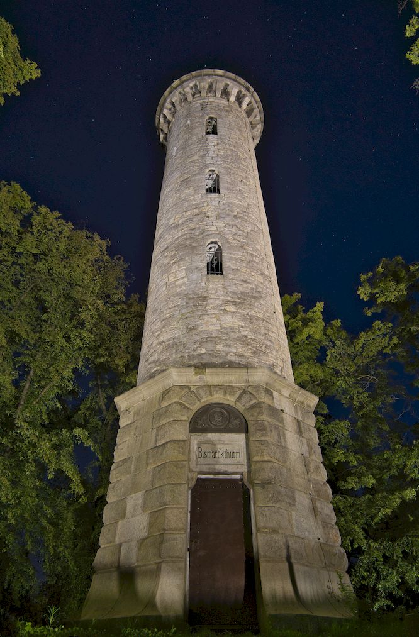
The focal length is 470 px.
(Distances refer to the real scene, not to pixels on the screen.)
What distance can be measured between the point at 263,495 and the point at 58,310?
31.4 ft

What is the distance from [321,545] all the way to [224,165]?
1136cm

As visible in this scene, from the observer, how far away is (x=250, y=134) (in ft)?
60.4

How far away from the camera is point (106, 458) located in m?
15.9

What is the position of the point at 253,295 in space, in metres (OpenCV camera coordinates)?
(1.11, -0.57, 11.61)

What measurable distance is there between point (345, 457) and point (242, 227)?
7471 millimetres

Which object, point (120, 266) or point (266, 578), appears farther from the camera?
point (120, 266)

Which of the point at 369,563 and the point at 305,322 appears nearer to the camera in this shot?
the point at 369,563

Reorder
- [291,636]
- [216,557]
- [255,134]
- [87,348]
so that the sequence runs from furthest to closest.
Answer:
[255,134], [87,348], [216,557], [291,636]

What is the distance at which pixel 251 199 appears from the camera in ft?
47.4

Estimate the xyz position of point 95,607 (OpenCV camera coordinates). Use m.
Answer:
(-1.88, 4.79, 7.71)

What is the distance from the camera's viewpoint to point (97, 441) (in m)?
16.5

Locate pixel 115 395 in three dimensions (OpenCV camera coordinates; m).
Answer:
(-3.70, 3.02, 18.30)

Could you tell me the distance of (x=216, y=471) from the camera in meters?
8.53

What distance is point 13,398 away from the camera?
43.9 feet

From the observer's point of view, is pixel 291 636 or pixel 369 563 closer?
pixel 291 636

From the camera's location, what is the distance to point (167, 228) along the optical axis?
1374cm

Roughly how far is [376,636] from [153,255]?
1056 cm

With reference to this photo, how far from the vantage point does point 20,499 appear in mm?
11945

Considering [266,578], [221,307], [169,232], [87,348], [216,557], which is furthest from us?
[87,348]

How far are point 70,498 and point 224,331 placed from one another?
27.9 feet

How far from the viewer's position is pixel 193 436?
891 cm

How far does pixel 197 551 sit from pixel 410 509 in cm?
815
